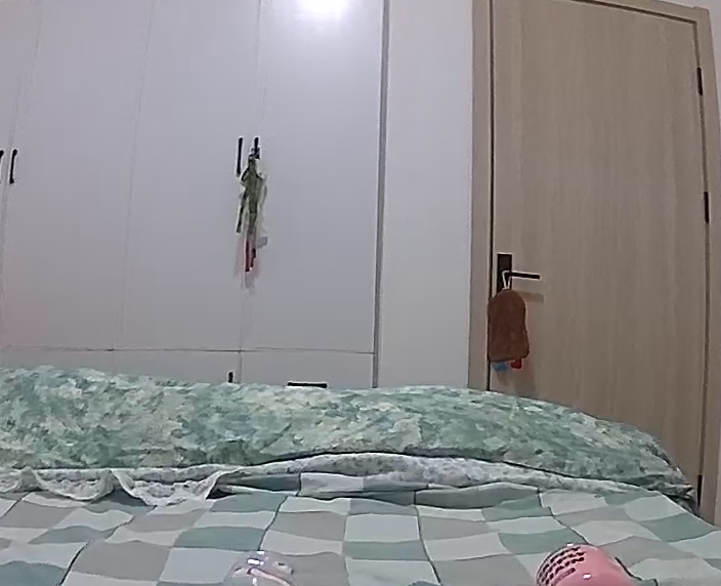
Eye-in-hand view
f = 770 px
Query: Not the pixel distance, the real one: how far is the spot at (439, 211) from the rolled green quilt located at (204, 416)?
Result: I get 1.296 m.
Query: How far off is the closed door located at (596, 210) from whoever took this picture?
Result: Depth: 2.363 m.
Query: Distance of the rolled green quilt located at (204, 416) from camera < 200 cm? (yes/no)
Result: yes
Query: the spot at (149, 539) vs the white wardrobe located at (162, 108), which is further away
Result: The white wardrobe located at (162, 108).
